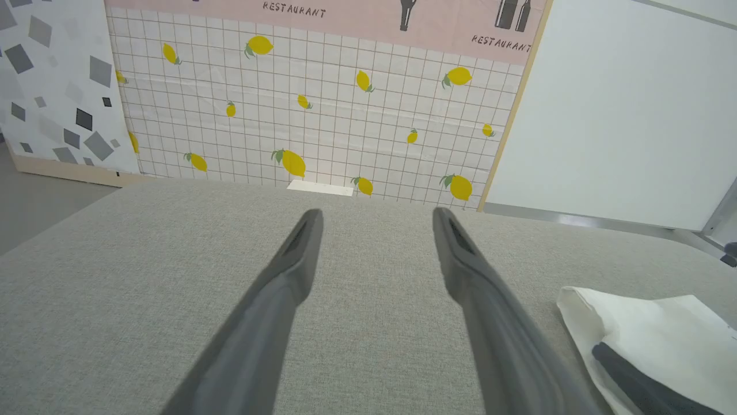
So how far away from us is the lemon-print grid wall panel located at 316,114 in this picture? 914 mm
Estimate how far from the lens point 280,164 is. 1002 mm
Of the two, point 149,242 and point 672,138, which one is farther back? Point 672,138
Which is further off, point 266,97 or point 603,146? Point 603,146
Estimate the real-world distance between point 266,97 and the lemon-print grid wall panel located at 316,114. 165 mm
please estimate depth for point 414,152 954 mm
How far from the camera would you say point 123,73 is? 875 mm
